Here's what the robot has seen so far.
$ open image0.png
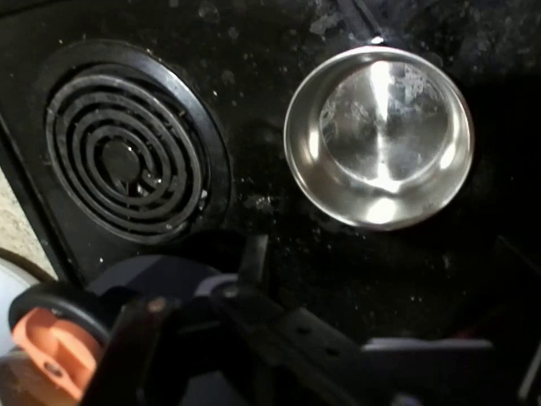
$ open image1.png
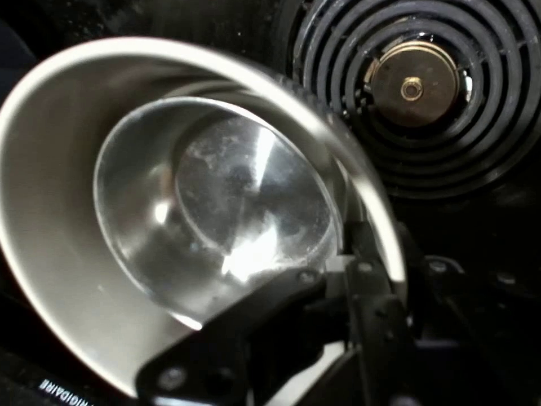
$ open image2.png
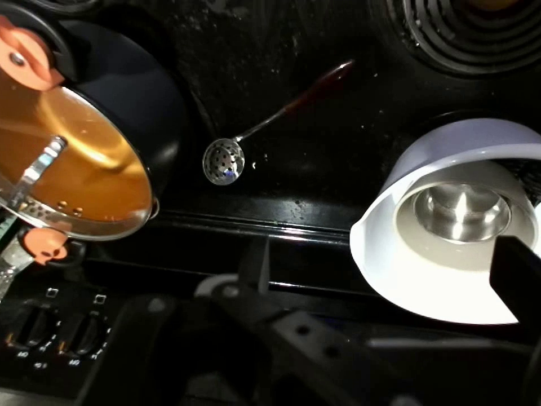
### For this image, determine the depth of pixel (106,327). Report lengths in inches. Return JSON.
{"answer_in": 22.0}

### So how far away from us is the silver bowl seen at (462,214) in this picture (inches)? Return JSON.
{"answer_in": 21.2}

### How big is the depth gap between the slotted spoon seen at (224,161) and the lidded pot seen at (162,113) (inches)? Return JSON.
{"answer_in": 3.9}

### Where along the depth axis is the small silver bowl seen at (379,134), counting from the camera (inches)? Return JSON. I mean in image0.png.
{"answer_in": 10.9}

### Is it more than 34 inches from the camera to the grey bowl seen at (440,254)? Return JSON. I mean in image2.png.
{"answer": false}

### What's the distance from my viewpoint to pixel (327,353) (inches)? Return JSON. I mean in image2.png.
{"answer_in": 3.3}

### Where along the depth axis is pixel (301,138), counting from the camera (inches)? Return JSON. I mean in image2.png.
{"answer_in": 21.6}

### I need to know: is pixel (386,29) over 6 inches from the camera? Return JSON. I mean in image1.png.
{"answer": true}

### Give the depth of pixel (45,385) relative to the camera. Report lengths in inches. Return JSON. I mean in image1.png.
{"answer_in": 18.1}

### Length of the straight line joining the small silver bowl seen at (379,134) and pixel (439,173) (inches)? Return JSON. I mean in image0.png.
{"answer_in": 1.9}

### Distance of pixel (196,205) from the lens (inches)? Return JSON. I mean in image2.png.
{"answer_in": 27.0}

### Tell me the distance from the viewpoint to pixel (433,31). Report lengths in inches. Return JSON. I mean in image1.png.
{"answer_in": 11.1}

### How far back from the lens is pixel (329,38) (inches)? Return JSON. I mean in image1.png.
{"answer_in": 12.3}

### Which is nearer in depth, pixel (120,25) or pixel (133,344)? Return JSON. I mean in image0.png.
{"answer": "pixel (133,344)"}

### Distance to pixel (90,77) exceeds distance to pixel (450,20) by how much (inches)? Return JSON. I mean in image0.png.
{"answer_in": 3.6}

